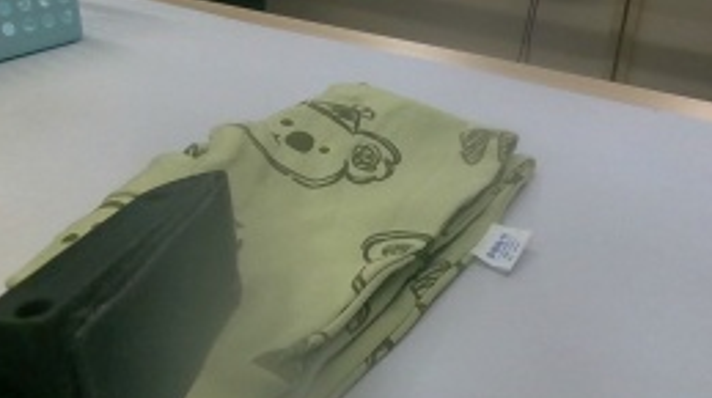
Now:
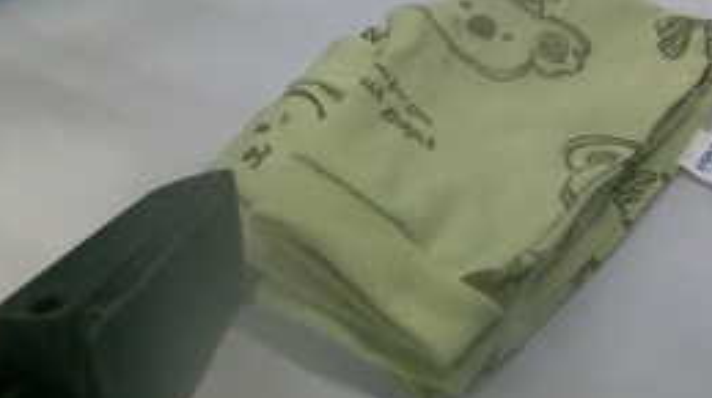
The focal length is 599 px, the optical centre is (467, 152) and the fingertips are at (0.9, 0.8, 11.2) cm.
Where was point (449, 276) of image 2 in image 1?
[241, 359]
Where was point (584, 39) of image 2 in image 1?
[394, 150]
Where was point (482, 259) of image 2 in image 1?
[274, 342]
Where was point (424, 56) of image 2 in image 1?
[241, 168]
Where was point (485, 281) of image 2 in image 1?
[272, 360]
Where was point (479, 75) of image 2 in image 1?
[294, 183]
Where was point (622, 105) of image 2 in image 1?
[421, 205]
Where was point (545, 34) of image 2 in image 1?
[359, 146]
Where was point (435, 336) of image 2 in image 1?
out of view
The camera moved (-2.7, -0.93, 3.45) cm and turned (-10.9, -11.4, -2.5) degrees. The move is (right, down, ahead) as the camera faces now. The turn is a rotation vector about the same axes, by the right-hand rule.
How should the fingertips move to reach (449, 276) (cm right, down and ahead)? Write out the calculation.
Same point in image 1: (241, 359)
Lens distortion: small
With the camera's turn undone = (241, 359) rotated by (10.9, 11.4, 2.5) degrees = (371, 224)
Parallax in x = 371 − 449 = -78 px
Pixels from centre = 371 − 467 = -96 px
Depth = (focal length × move right − pixels from centre × move ahead) ÷ parallax = (599 × (-2.7) − (-96) × 3.45) ÷ (-78) = (-1617.3 − (-331.2)) ÷ (-78) = -1286.1 ÷ (-78) = 16.5 cm
Right of the camera = (x − centre x) × depth ÷ focal length = (449 − 467) × 16.5 ÷ 599 = -0.5 cm
Down from the camera = (y − centre y) × depth ÷ focal length = (276 − 152) × 16.5 ÷ 599 = 3.4 cm
From the fingertips = (right, down, depth) − fingertips = (-0.5, 3.4, 16.5) − (0.9, 0.8, 11.2) = (-1.4, 2.6, 5.3) cm
Between the fingers? no
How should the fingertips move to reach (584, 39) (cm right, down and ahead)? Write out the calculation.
Same point in image 1: (394, 150)
Lens distortion: small
With the camera's turn undone = (394, 150) rotated by (10.9, 11.4, 2.5) degrees = (516, 34)
Parallax in x = 516 − 584 = -68 px
Pixels from centre = 516 − 467 = 49 px
Depth = (focal length × move right − pixels from centre × move ahead) ÷ parallax = (599 × (-2.7) − 49 × 3.45) ÷ (-68) = (-1617.3 − 169.05) ÷ (-68) = -1786.35 ÷ (-68) = 26.3 cm
Right of the camera = (x − centre x) × depth ÷ focal length = (584 − 467) × 26.3 ÷ 599 = 5.1 cm
Down from the camera = (y − centre y) × depth ÷ focal length = (39 − 152) × 26.3 ÷ 599 = -5.0 cm
From the fingertips = (right, down, depth) − fingertips = (5.1, -5.0, 26.3) − (0.9, 0.8, 11.2) = (4.2, -5.8, 15.1) cm
Between the fingers? no
